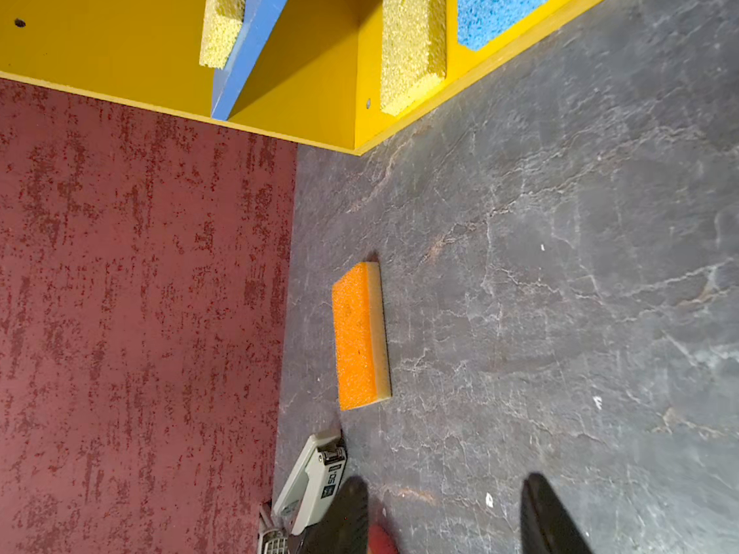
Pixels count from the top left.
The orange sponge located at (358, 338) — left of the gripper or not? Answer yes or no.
Yes
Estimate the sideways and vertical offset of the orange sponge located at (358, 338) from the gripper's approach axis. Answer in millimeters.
left by 72; down by 153
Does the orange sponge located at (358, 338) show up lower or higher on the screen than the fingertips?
Higher
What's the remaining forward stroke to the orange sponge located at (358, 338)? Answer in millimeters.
260
